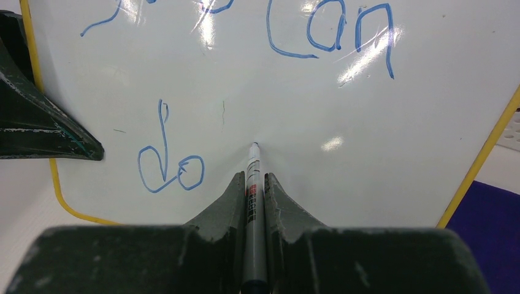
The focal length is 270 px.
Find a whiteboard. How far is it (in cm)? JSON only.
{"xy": [365, 86], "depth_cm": 18.8}
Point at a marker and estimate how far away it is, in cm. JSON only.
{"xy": [255, 252], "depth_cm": 8.6}
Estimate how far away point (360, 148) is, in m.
0.207
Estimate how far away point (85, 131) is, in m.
0.234
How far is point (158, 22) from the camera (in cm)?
19.0
